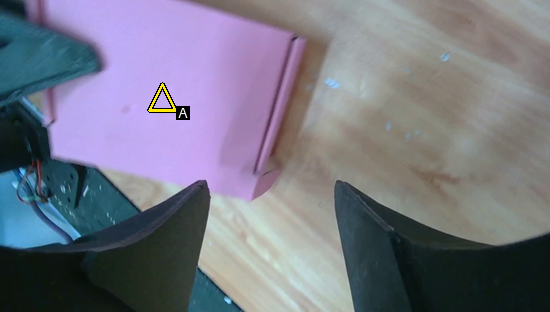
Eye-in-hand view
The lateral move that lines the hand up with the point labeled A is 54 mm to the left.
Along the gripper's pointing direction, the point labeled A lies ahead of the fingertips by 38 mm.
